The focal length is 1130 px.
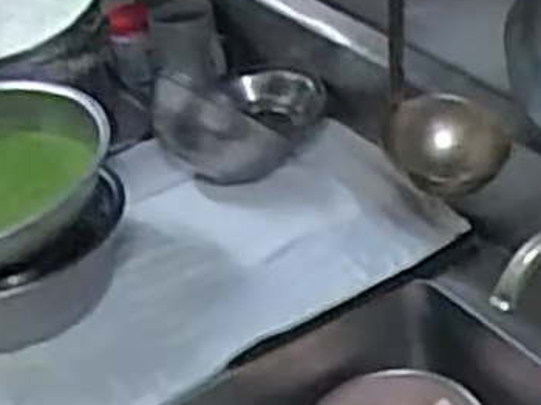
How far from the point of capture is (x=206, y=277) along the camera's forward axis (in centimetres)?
125.2

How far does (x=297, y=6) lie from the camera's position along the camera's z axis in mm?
1460

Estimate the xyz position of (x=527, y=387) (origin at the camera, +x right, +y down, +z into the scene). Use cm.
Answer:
(25.8, 18.6, 111.5)

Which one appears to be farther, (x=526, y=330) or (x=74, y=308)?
(x=74, y=308)

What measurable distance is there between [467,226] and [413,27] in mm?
276

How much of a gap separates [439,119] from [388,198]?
0.214 m

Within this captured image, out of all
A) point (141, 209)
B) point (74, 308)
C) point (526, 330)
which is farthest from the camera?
point (141, 209)

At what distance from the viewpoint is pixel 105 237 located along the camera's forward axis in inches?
45.96

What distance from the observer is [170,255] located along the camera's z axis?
1286 millimetres

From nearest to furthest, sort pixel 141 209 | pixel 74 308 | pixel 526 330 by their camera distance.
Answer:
pixel 526 330
pixel 74 308
pixel 141 209

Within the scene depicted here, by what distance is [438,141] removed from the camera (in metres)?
1.085

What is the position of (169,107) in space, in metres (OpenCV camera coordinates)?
(-0.112, -0.107, 1.291)

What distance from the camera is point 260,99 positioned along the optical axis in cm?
148.9

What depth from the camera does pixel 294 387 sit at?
117.2 cm

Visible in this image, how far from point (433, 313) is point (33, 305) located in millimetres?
403

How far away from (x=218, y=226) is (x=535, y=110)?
41.4cm

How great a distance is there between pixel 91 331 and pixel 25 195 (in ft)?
0.544

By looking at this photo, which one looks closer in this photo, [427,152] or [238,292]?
[427,152]

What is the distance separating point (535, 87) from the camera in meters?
1.053

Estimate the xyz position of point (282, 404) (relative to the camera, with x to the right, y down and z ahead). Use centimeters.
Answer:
(1.3, 21.0, 118.7)

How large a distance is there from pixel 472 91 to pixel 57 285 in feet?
1.502

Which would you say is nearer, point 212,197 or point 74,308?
point 74,308

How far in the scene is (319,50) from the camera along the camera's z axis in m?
1.406
